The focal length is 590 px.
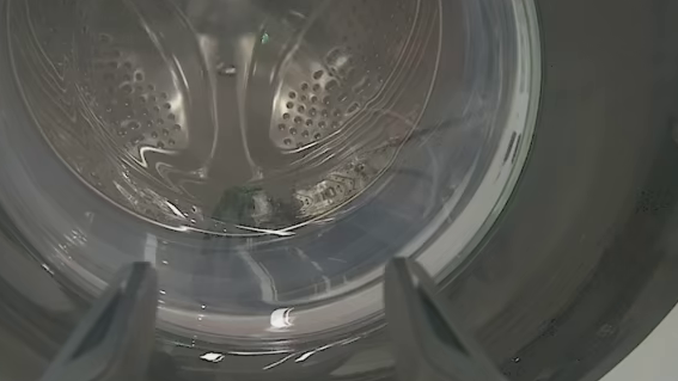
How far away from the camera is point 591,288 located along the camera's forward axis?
33.1cm

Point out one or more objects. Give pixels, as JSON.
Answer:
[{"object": "door glass", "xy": [248, 124]}]

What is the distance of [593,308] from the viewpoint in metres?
0.331

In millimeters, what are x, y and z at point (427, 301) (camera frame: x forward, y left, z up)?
(92, -14, -18)

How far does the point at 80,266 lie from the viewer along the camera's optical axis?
14.36 inches

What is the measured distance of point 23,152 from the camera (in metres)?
0.347

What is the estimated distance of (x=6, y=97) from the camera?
13.01 inches

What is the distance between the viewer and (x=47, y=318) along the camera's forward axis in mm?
351

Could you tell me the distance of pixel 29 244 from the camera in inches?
13.84

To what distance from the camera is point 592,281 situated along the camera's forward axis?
32.9cm
